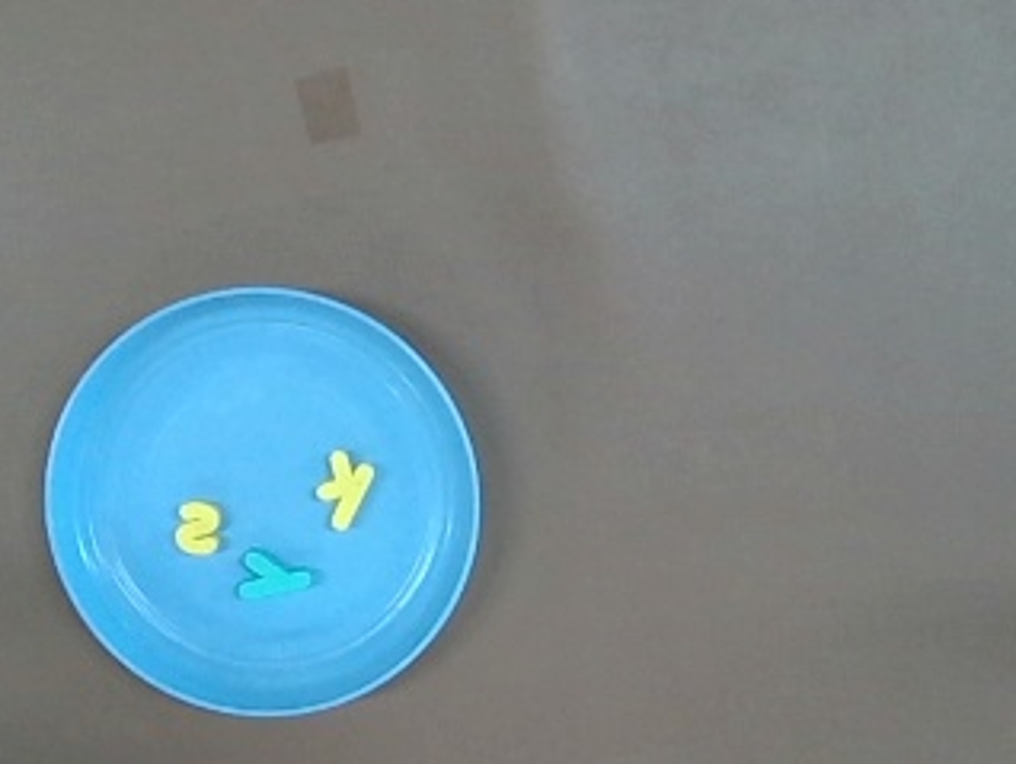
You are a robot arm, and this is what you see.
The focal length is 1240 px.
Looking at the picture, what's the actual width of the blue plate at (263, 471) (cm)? Roughly 19.6 centimetres.
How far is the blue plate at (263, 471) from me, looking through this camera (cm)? Roughly 57.8 centimetres.
